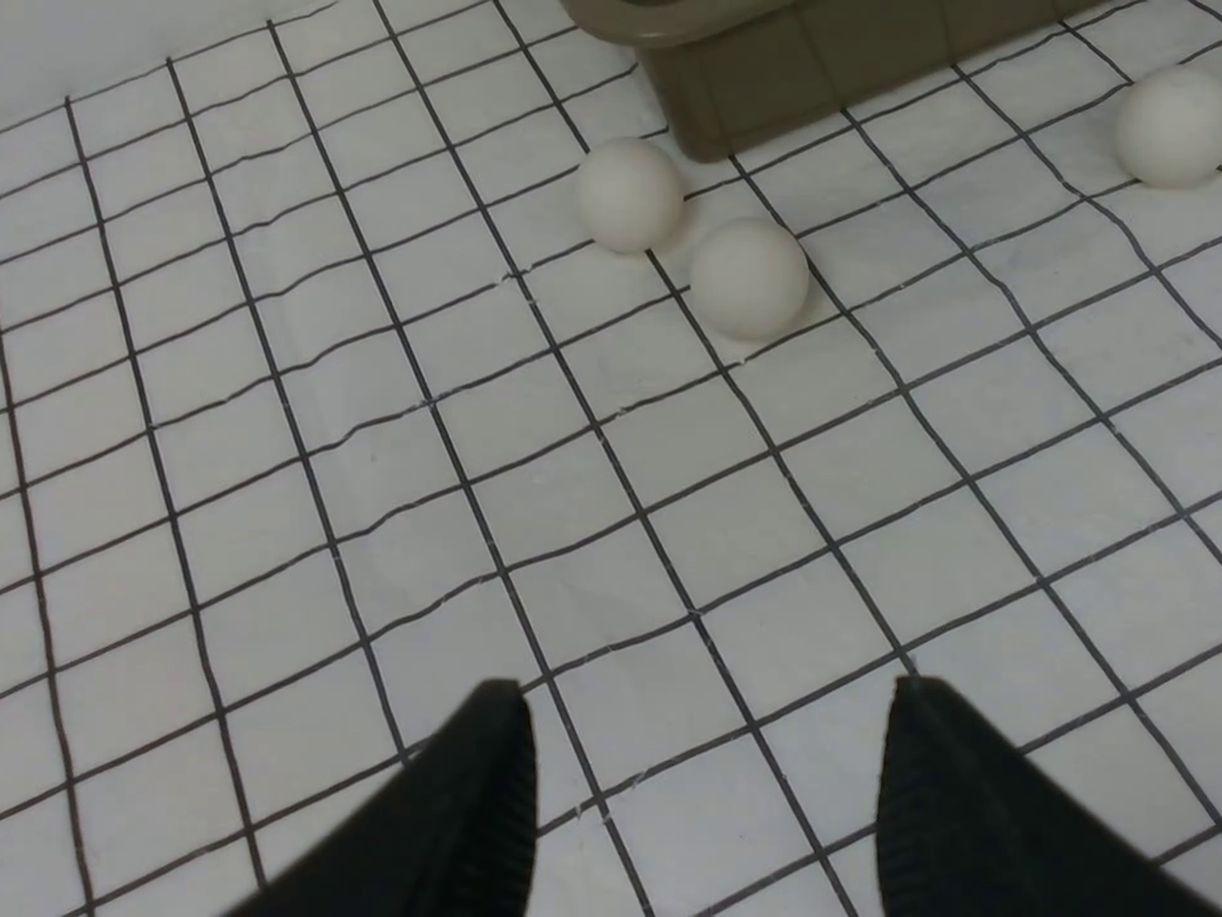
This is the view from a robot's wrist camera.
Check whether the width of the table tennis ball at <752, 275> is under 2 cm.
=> No.
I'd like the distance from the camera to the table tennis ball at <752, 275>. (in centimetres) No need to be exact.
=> 38 cm.
